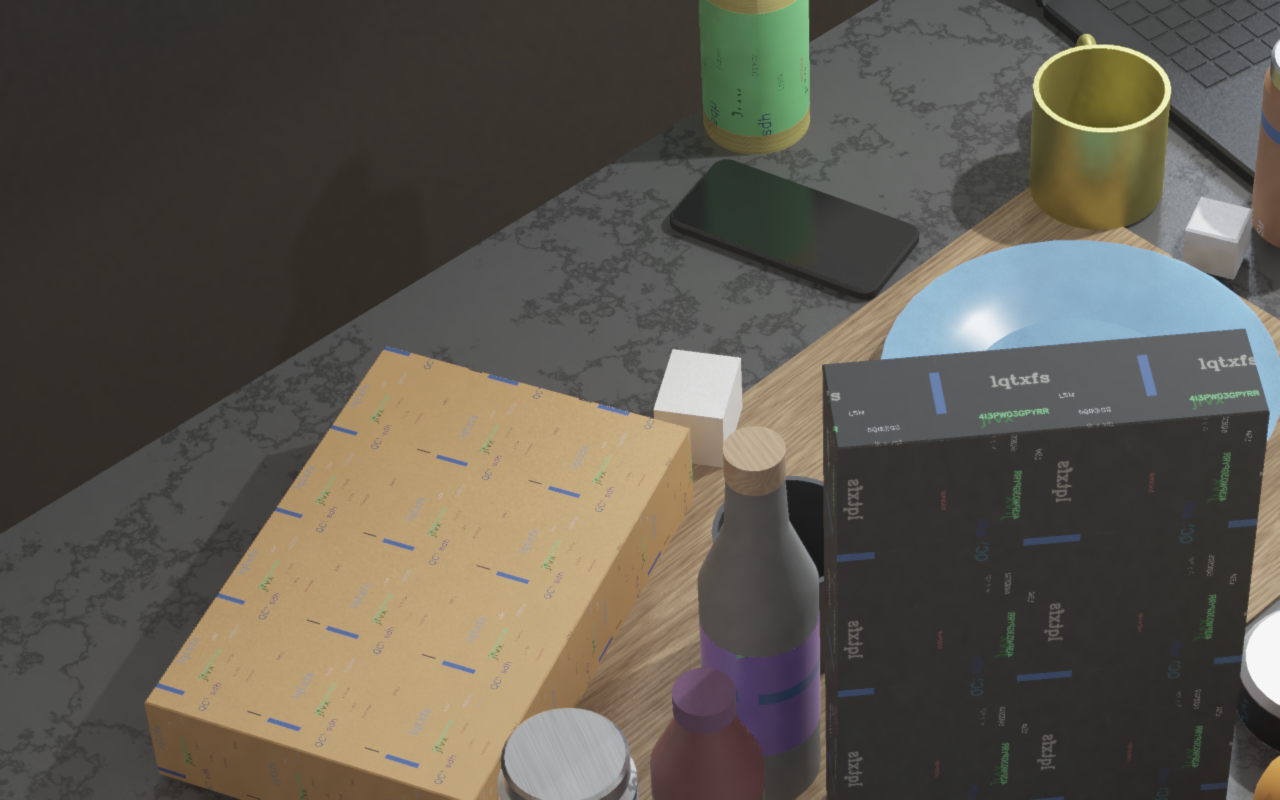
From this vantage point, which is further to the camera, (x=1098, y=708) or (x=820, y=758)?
(x=820, y=758)

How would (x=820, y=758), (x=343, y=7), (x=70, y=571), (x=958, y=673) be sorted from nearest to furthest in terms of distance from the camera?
(x=958, y=673) → (x=820, y=758) → (x=70, y=571) → (x=343, y=7)

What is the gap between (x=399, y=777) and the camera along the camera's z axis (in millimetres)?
1804

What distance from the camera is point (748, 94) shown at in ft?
7.188

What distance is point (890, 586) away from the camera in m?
1.670

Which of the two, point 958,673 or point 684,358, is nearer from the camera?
point 958,673

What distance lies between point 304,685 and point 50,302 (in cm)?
42.6

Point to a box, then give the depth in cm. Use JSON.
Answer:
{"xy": [422, 590], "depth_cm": 189.4}

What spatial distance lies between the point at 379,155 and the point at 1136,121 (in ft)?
1.588

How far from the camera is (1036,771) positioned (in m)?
1.773

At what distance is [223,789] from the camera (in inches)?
73.72

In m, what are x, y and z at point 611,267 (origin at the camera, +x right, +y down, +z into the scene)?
(-0.017, -0.079, 2.157)

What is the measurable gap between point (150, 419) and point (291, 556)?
40.5 cm

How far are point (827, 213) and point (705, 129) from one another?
11.6 cm

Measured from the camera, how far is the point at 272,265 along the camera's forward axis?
2296 mm

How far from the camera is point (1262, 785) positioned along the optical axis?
5.867 ft

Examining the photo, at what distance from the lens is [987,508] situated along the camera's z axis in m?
1.638

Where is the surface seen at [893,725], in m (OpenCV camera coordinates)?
(0.122, 0.157, 1.740)

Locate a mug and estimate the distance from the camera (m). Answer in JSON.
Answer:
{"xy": [1099, 136], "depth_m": 2.107}
